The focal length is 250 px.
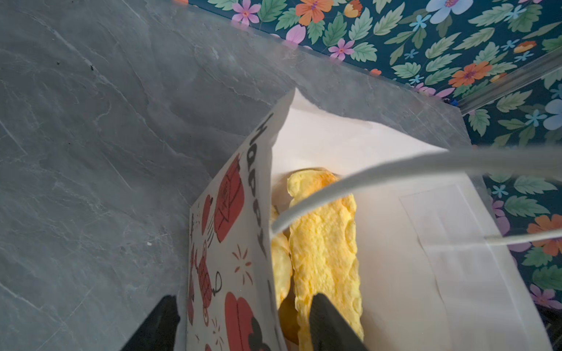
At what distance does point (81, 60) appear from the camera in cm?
31.1

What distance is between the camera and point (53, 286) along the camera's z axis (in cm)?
23.3

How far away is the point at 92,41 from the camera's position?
327 millimetres

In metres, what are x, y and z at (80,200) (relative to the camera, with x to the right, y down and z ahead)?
(-0.243, 0.029, 0.267)

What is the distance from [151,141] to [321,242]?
0.282 meters

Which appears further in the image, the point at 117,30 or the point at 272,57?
the point at 272,57

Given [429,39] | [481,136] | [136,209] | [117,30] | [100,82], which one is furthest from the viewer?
[481,136]

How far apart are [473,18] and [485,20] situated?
0.033 metres

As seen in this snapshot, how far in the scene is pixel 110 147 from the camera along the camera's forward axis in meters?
0.298

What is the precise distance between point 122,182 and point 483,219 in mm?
361

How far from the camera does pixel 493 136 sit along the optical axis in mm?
775

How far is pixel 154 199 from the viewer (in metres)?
0.309

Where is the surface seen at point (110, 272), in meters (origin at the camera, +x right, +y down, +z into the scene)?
(-0.200, 0.106, 0.263)

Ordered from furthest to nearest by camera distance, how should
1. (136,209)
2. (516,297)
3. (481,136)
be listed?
1. (481,136)
2. (136,209)
3. (516,297)

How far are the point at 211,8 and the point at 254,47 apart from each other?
0.116m

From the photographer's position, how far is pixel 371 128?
160 mm

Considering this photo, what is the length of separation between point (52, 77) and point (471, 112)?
1033 millimetres

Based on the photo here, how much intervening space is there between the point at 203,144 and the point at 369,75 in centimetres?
46.8

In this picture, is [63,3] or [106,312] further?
[63,3]

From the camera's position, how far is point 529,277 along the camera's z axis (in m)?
0.683

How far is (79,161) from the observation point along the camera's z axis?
277 mm

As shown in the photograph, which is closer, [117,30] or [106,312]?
[106,312]

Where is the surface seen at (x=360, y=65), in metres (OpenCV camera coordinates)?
(0.198, -0.263, 0.654)
